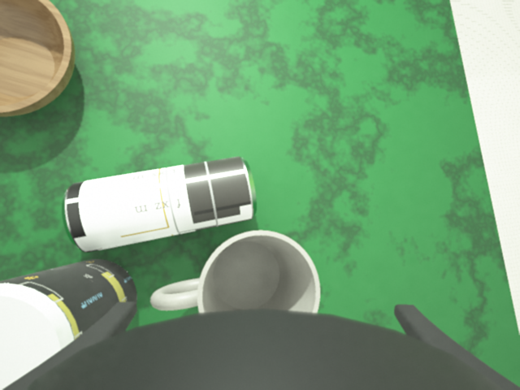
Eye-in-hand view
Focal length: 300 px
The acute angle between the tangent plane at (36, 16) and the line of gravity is 40°.
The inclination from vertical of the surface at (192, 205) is 72°.
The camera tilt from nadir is 11°.
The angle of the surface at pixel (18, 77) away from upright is 90°.
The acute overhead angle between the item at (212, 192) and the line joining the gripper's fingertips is 12°.
